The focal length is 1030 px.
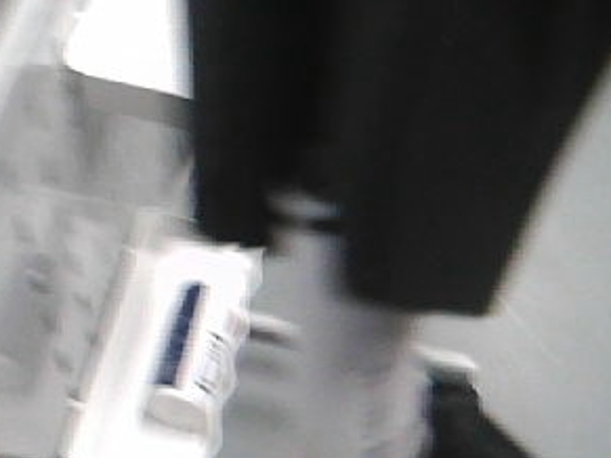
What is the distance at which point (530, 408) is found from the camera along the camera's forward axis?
3.740 feet

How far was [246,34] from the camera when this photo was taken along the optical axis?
9.8 cm

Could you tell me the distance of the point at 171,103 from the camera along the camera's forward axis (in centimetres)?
52.0

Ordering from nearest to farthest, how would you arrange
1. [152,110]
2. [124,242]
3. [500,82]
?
[500,82]
[152,110]
[124,242]

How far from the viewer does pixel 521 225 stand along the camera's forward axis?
4.12 inches

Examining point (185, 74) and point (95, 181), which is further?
point (95, 181)

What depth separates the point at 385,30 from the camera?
0.093 m

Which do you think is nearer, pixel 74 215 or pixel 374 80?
pixel 374 80

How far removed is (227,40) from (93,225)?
529 mm

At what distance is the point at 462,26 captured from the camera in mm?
91

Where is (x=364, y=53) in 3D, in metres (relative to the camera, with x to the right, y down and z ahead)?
(0.005, -0.016, 0.096)

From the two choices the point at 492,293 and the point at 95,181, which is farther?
the point at 95,181

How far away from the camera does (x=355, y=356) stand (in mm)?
106

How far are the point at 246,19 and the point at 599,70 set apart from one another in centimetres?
3.3

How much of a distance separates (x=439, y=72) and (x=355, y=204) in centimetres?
1.7

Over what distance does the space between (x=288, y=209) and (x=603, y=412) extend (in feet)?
3.601

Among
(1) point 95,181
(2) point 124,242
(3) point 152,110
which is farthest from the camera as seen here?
(2) point 124,242

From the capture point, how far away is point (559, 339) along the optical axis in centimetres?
118.9

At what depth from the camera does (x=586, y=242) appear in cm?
126.3

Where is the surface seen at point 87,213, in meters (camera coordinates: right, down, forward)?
(-0.127, -0.009, 0.593)

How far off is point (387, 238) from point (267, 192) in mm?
15

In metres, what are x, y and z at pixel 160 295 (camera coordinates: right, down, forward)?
(-0.098, 0.045, 0.696)

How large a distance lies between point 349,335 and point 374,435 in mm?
13
